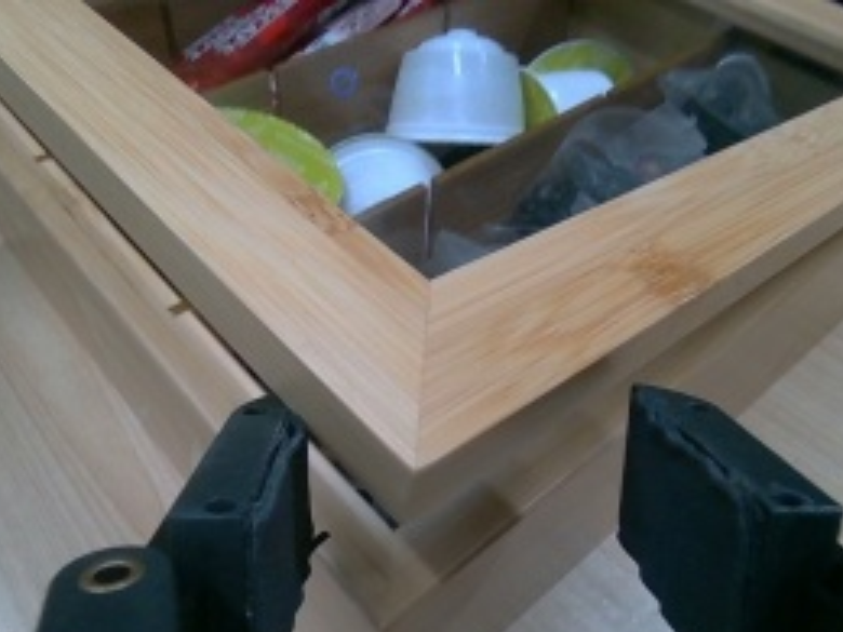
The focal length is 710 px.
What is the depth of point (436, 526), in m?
0.105
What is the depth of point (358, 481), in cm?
9.1
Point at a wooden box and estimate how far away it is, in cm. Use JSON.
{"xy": [452, 374], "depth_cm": 8.8}
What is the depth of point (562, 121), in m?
0.193
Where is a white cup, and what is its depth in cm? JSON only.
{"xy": [458, 92], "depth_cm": 21.4}
